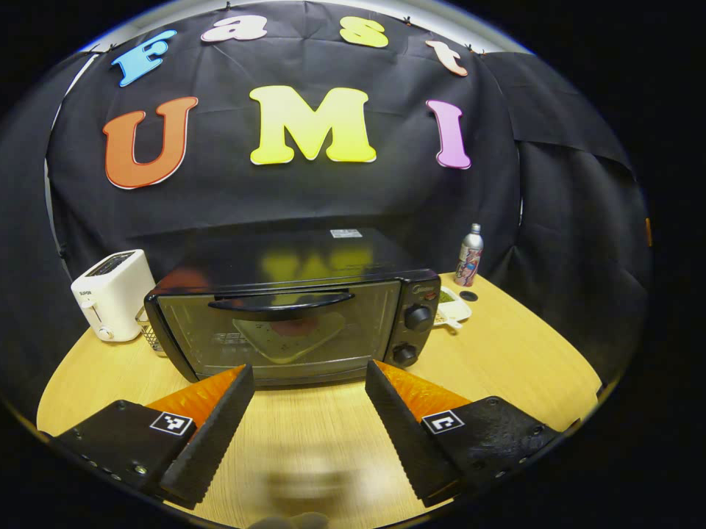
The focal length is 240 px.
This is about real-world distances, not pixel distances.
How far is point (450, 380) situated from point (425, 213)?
54.8 cm

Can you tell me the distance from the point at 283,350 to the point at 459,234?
736 mm

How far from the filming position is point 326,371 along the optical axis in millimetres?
276

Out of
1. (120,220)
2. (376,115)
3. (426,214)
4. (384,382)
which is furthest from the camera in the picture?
(426,214)

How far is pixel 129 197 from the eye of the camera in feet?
1.206

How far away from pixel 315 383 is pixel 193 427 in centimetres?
26.6

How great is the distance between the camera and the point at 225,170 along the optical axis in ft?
1.514

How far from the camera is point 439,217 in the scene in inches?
28.29

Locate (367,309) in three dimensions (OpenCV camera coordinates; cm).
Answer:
(1.6, 5.3, 23.8)

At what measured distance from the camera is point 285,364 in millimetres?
256

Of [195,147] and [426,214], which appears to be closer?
[195,147]

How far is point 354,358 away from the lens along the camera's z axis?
274mm

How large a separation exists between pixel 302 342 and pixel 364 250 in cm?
15.1

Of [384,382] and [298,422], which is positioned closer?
[384,382]

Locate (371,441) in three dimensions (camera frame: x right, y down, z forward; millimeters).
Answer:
(35, 239, 207)

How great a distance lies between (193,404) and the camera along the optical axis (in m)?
0.073

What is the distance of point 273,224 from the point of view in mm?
544

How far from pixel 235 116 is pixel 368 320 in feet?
1.969

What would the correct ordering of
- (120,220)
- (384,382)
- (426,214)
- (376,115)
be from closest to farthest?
(384,382) → (120,220) → (376,115) → (426,214)

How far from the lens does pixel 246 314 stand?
0.610 feet

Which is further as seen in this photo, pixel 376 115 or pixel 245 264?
pixel 376 115

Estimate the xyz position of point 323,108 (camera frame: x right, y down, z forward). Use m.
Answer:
(-0.054, -0.474, 0.494)

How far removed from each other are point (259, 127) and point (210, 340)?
55.0 centimetres
